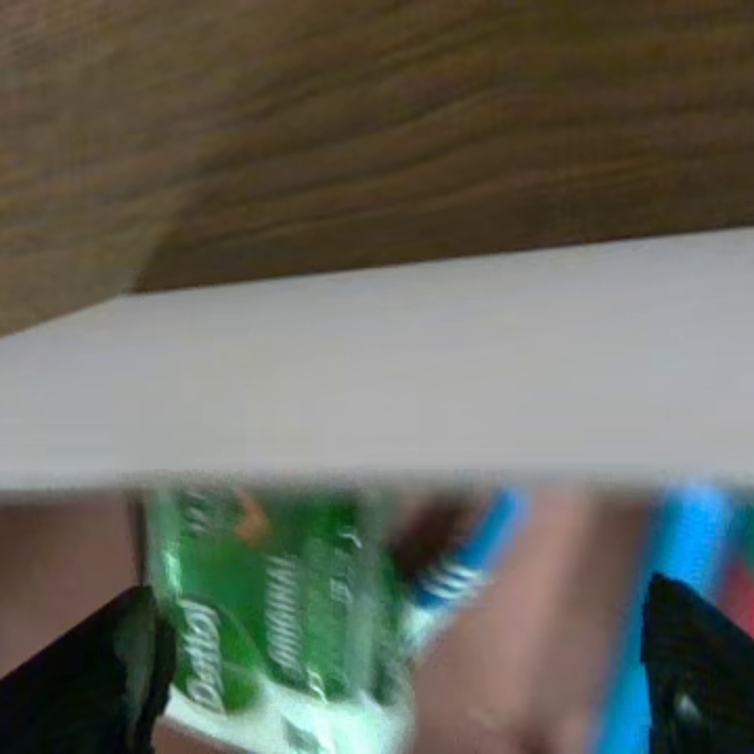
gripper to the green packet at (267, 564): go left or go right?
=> left
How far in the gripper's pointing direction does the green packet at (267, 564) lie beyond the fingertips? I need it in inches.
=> 0.9 inches
